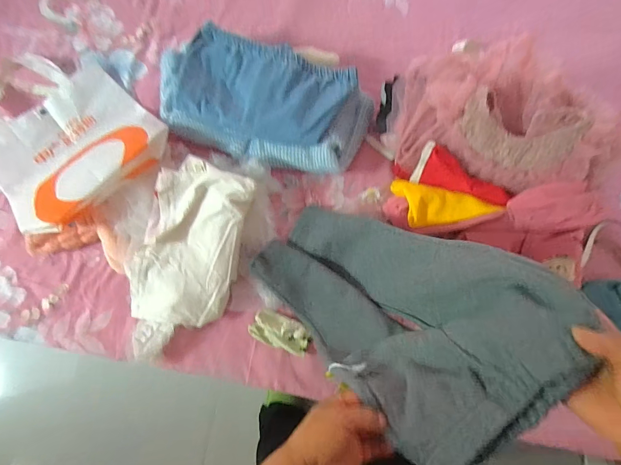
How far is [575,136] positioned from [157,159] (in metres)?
0.711

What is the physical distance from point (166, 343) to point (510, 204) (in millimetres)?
663

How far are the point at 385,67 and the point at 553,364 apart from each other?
0.724 metres

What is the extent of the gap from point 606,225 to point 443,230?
340 millimetres

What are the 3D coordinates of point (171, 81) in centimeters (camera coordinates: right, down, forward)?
(-28.4, -30.9, 73.1)

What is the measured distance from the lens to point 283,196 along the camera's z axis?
726 mm

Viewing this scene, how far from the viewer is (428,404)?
35.3 centimetres

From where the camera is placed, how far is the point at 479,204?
2.118 ft

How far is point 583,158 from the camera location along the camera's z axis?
578 mm

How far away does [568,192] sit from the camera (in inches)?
23.90

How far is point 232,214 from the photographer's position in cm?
65.5

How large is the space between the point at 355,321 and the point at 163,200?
410 millimetres

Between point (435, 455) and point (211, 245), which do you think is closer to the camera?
point (435, 455)

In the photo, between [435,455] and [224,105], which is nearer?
[435,455]

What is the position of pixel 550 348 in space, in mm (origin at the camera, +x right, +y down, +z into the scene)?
(202, 98, 301)

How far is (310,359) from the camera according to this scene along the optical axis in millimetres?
656

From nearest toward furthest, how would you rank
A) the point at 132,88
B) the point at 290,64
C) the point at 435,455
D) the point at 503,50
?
the point at 435,455
the point at 503,50
the point at 290,64
the point at 132,88

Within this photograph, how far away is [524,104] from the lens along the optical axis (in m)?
0.568

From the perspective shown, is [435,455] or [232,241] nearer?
[435,455]

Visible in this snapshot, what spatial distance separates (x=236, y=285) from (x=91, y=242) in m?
0.307

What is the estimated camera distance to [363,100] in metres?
0.721

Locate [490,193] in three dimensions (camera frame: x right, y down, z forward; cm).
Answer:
(31.9, -7.0, 63.6)

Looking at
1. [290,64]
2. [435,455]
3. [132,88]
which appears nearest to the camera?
[435,455]
